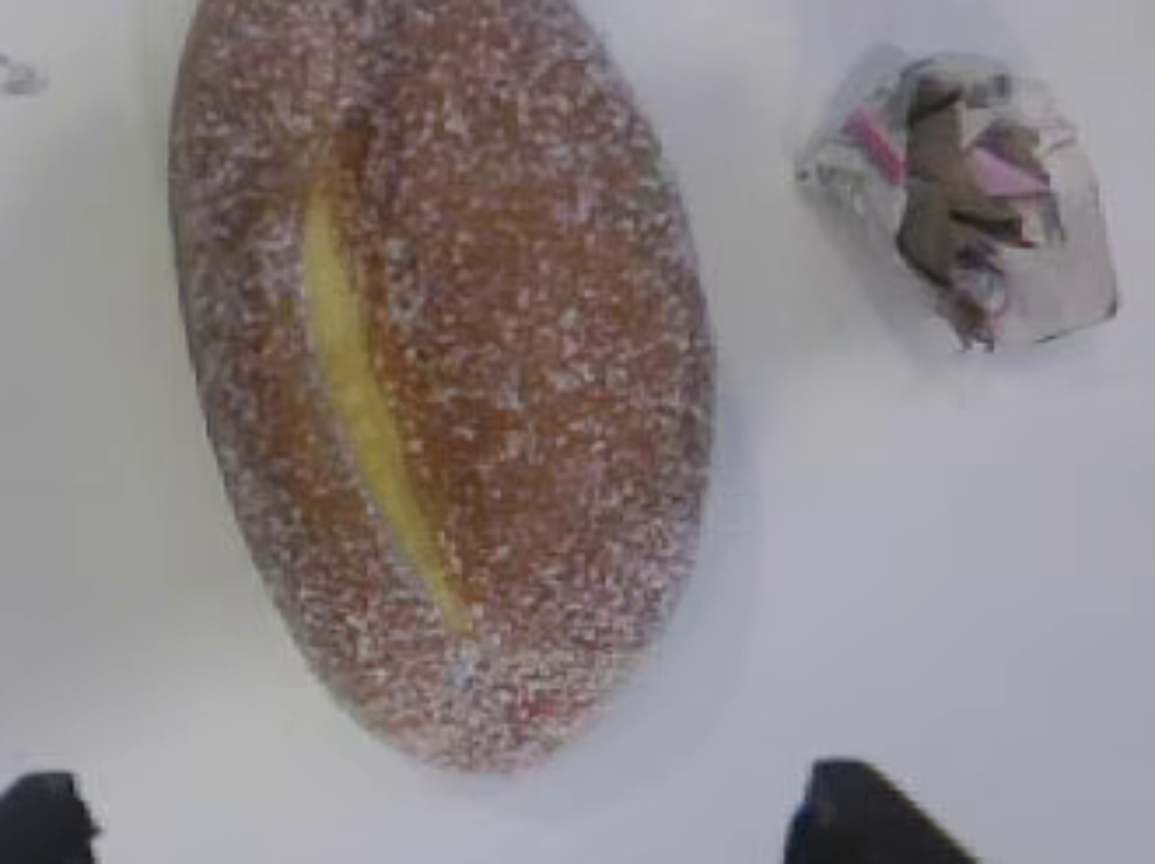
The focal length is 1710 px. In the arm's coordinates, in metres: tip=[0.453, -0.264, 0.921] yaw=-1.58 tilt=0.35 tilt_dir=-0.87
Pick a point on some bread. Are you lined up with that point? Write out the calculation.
Bread: pixel (439, 292)
Where the gripper would land: (211, 511)
Gap right in the image ≈ 0.022 m
Gap up in the image ≈ 0.028 m
Image right, in the arm's axes = (cos(yaw), sin(yaw)) = (cos(-1.58), sin(-1.58)) = (-0.009, -1.000)
Image up, in the arm's axes = (-sin(yaw), cos(yaw)) = (1.000, -0.009)
Move = gap right × image right + gap up × image up = 0.022 × (-0.009, -1.000) + 0.028 × (1.000, -0.009) = (0.028, -0.022) m
Target = tip + move = (0.453, -0.264) + (0.028, -0.022) = (0.481, -0.286) m
Length of the move = √(0.028² + (-0.022)²) = 0.036 m
Lined up (within 0.02 m)? 0.036 ≥ 0.02, so no
